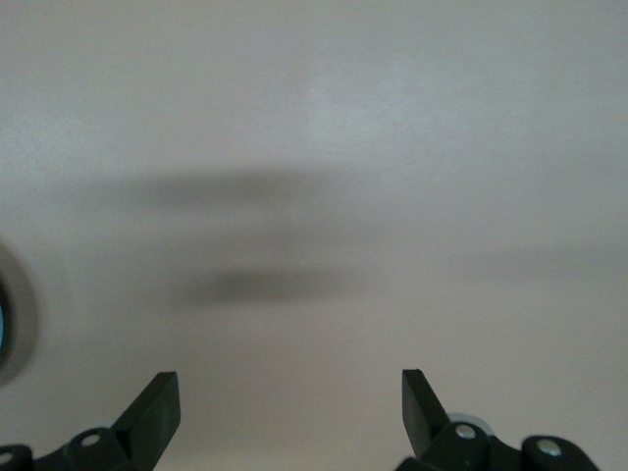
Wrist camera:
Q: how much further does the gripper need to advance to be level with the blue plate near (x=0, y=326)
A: The blue plate near (x=0, y=326): 20.0 cm.
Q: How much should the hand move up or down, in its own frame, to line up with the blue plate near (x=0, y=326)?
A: You'd move 5.0 cm down.
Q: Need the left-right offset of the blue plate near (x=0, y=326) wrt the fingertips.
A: Best guess: 29.4 cm to the left.
